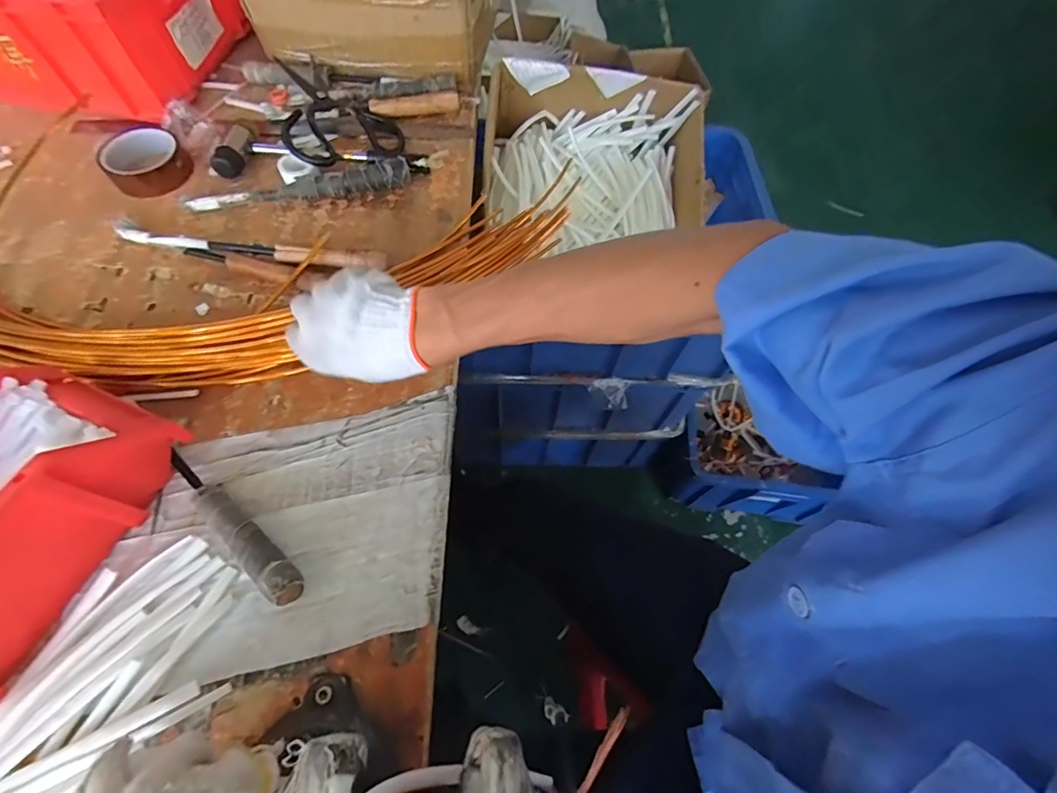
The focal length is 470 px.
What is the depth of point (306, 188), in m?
0.559
